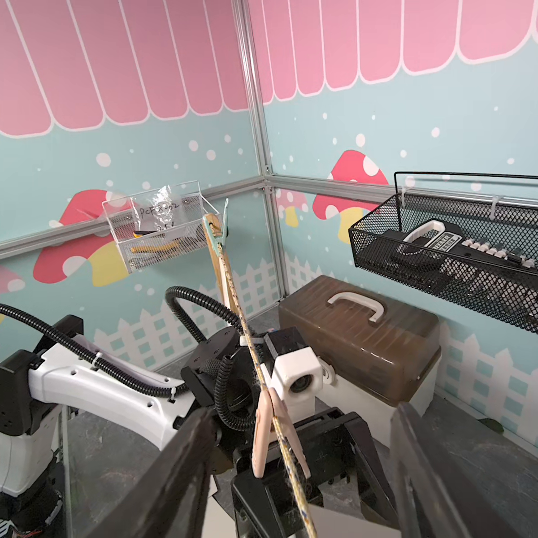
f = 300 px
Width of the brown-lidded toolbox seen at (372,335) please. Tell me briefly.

Close to 18.6 centimetres.

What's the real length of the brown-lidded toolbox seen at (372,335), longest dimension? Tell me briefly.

Approximately 32.5 centimetres.

